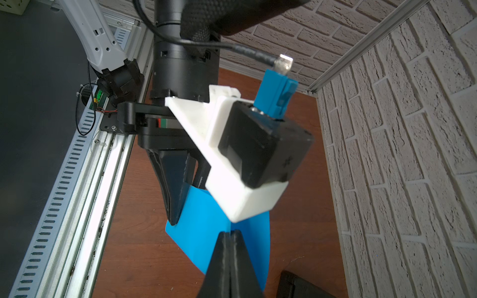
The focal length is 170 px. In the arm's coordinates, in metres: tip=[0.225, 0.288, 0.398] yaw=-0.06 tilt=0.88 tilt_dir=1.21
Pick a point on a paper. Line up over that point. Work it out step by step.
Paper: at (201, 231)
Going straight down, the gripper lands at: (216, 234)
Error right in the picture ≈ -0.008 m
Error up in the picture ≈ 0.001 m
Picture right, in the arm's axes = (cos(yaw), sin(yaw)) = (cos(-0.06), sin(-0.06)) = (0.998, -0.060)
Picture up, in the arm's axes = (-sin(yaw), cos(yaw)) = (0.060, 0.998)
Move = error right × picture right + error up × picture up = -0.008 × (0.998, -0.060) + 0.001 × (0.060, 0.998) = (-0.008, 0.001) m
New position = tip + move = (0.225, 0.288) + (-0.008, 0.001) = (0.217, 0.289) m
Length of the move = √((-0.008)² + 0.001²) = 0.008 m
Lined up to begin with (within 0.02 m)? 0.008 < 0.02, so yes
